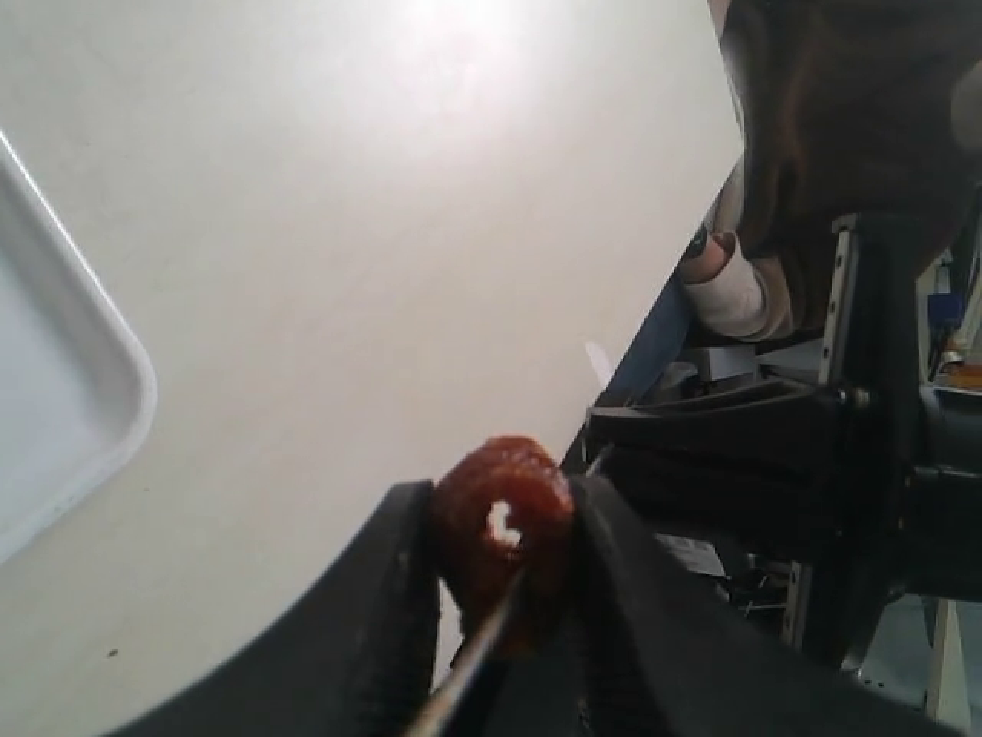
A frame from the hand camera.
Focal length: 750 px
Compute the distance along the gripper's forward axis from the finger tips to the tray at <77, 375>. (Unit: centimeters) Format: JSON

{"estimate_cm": 14.3}

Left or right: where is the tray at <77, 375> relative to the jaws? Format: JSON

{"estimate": "left"}

